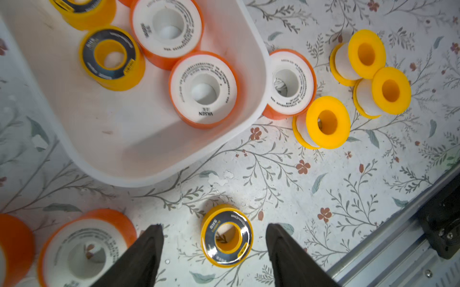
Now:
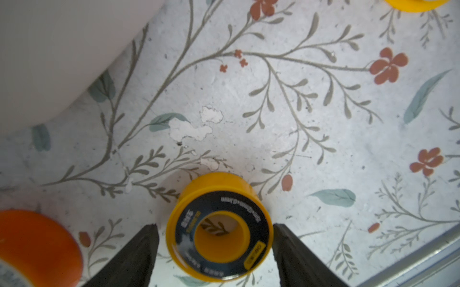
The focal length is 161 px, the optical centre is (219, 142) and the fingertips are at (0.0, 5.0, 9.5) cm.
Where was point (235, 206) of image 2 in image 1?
[237, 220]
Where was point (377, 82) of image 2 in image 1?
[299, 173]
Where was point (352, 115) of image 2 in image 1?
[290, 185]
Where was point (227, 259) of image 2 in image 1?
[229, 251]
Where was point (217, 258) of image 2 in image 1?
[224, 250]
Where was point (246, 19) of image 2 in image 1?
[248, 139]
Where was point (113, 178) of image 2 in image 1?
[173, 199]
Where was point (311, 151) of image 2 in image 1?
[272, 200]
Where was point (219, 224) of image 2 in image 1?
[223, 236]
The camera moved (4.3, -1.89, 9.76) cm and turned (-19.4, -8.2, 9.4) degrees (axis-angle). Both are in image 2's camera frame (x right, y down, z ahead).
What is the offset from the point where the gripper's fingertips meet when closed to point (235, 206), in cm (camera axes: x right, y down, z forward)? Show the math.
Match in image 1: (237, 220)
Lens distortion: small
With the camera's turn undone = (237, 220) rotated by (19.4, 8.2, -9.4) degrees = (266, 156)
Disparity in y = 156 - 206 = -50 px
Pixels from centre = 156 - 142 = 14 px
Depth = (focal length * move down - pixels from centre * move ahead) / disparity = (161 * (-1.89) - 14 * 9.76) / (-50) = (-304.29 - 136.64) / (-50) = -440.93 / (-50) = 8.8 cm
Right of the camera: about 0.9 cm
Down from the camera: about 3.3 cm
Offset = (right, down, depth) - fingertips = (0.9, 3.3, 8.8) - (0.0, 5.0, 9.5) = (0.9, -1.7, -0.7) cm
Between the fingers? no
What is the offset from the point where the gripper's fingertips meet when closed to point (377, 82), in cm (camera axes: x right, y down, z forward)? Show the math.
Match in image 1: (299, 173)
Lens distortion: small
With the camera's turn undone = (299, 173) rotated by (19.4, 8.2, -9.4) degrees = (331, 101)
Disparity in x = 331 - 377 = -46 px
Pixels from centre = 331 - 219 = 112 px
Depth = (focal length * move right - pixels from centre * move ahead) / disparity = (161 * 4.3 - 112 * 9.76) / (-46) = (692.3 - 1093.12) / (-46) = -400.82 / (-46) = 8.7 cm
Right of the camera: about 8.5 cm
Down from the camera: about -3.0 cm
Offset = (right, down, depth) - fingertips = (8.5, -3.0, 8.7) - (0.0, 5.0, 9.5) = (8.5, -8.0, -0.8) cm
Between the fingers? no
